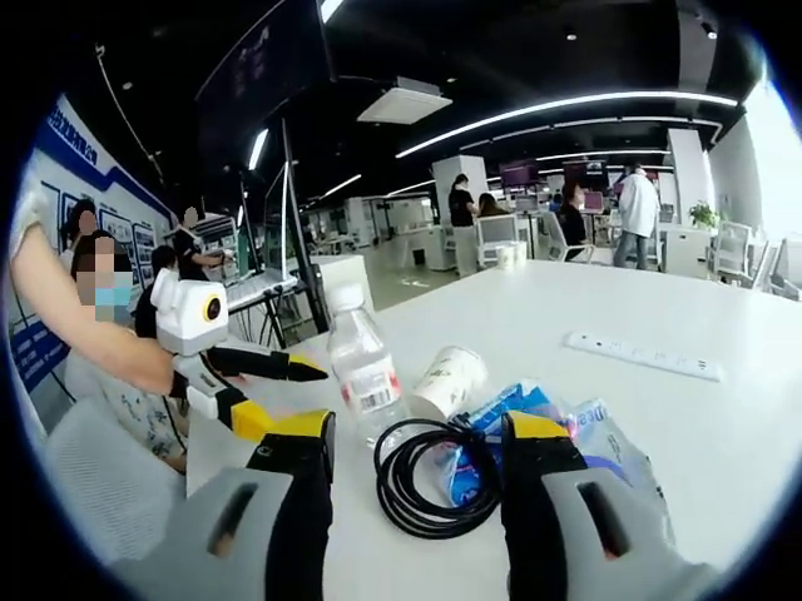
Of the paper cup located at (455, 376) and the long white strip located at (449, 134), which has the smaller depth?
I'd say the paper cup.
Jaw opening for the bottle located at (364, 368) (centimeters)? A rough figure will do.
About 5 cm, judging by the image.
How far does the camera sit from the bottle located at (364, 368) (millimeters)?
214 mm from the camera.
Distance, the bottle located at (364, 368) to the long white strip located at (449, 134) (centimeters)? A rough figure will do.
Straight line: 464 cm.
